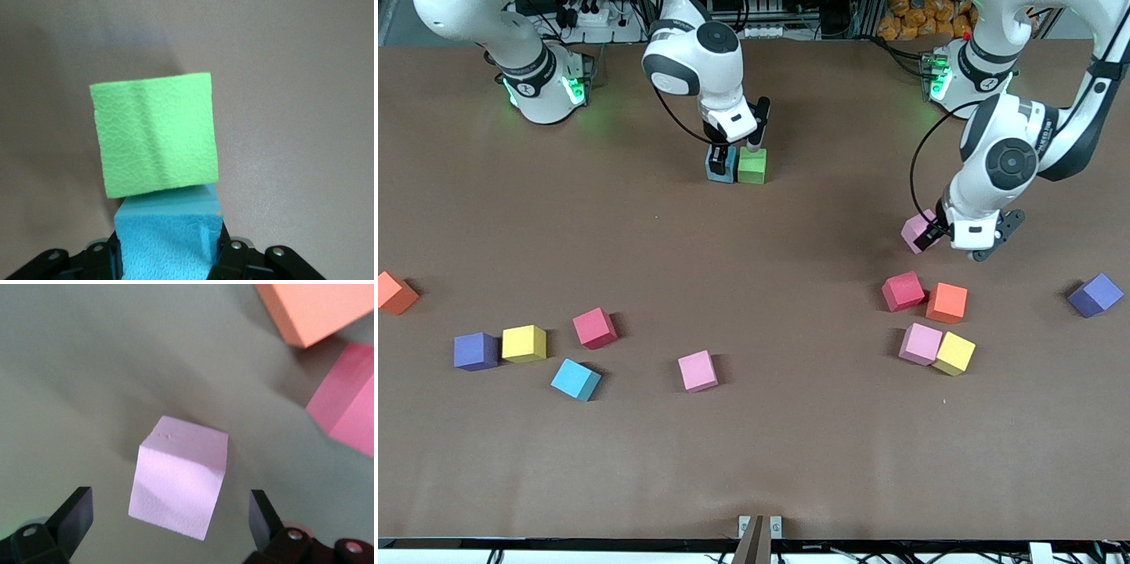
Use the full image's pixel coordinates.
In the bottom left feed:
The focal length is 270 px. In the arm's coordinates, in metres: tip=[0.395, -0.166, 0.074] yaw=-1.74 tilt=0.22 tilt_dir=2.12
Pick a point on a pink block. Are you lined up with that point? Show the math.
Pink block: pixel (180, 485)
Spot straight below the gripper: (177, 487)
Error right in the picture ≈ 0.003 m
Error up in the picture ≈ 0.002 m
Picture right, in the arm's axes = (cos(yaw), sin(yaw)) = (cos(-1.74), sin(-1.74)) = (-0.168, -0.986)
Picture up, in the arm's axes = (-sin(yaw), cos(yaw)) = (0.986, -0.168)
Move = error right × picture right + error up × picture up = 0.003 × (-0.168, -0.986) + 0.002 × (0.986, -0.168) = (0.001, -0.003) m
Target = tip + move = (0.395, -0.166) + (0.001, -0.003) = (0.396, -0.169) m
Distance to move = √(0.001² + (-0.003)²) = 0.003 m
Lined up (within 0.02 m)? 0.003 < 0.02, so yes
